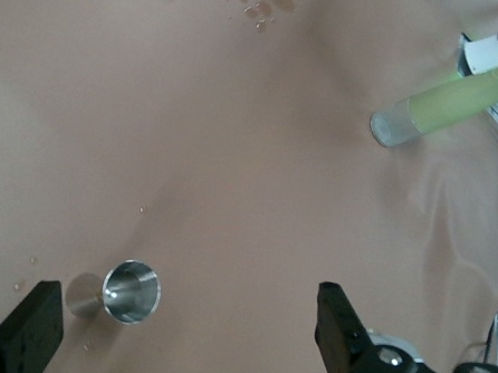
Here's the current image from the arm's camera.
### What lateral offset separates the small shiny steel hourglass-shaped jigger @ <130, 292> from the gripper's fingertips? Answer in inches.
left: 3.2

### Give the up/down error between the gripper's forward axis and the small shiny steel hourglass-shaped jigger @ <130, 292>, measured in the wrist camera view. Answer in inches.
down: 5.0

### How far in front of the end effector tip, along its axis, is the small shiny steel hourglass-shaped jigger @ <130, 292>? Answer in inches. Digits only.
10.3

